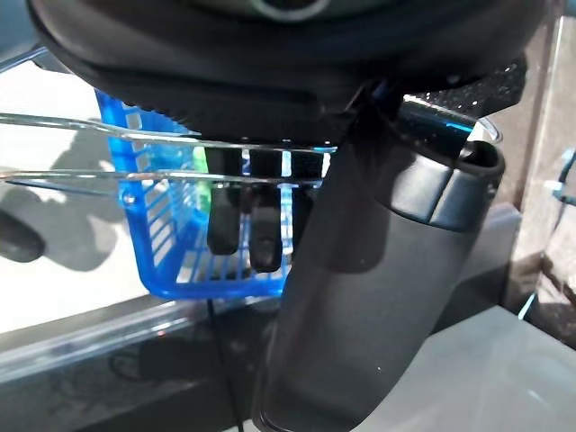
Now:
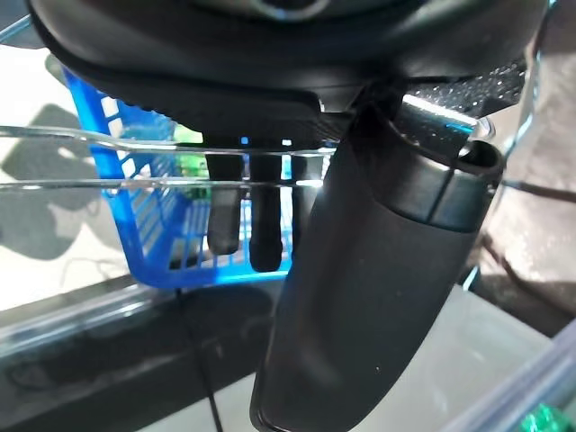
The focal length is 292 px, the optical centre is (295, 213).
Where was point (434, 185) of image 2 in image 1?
moved
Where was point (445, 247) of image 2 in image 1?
on the gripper
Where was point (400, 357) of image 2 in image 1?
on the gripper
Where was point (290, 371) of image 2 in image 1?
on the gripper
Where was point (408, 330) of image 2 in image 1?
on the gripper
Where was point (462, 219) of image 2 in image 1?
on the gripper
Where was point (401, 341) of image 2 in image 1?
on the gripper
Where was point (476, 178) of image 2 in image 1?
on the gripper
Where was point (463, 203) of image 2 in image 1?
on the gripper
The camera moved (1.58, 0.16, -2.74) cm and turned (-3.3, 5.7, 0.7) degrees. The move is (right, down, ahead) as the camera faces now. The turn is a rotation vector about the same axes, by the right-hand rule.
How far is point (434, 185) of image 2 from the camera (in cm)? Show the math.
In image 1: it moved, so can't triangulate
Depth by eye ≈ 6.6 cm
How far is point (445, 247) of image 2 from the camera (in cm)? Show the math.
In image 1: it moves with the camera, so can't triangulate
Depth by eye ≈ 7.3 cm
